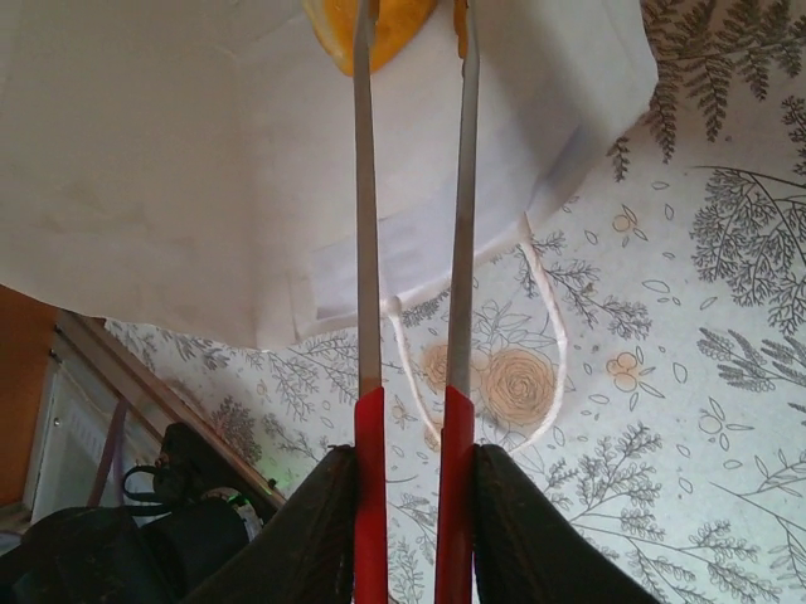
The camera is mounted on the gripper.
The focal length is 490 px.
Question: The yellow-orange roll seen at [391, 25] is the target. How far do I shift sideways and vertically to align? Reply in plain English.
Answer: The end effector points straight at the yellow-orange roll seen at [391, 25] after shifting 0.9 cm to the left and 8.7 cm up.

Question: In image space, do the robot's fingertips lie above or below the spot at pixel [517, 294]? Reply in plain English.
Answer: The robot's fingertips appear below the spot at pixel [517, 294] in the frame.

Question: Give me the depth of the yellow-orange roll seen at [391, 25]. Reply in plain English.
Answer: The photo places the yellow-orange roll seen at [391, 25] at a depth of 23.2 cm.

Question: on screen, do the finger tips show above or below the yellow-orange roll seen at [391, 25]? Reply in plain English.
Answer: In the image, the finger tips are below the yellow-orange roll seen at [391, 25].

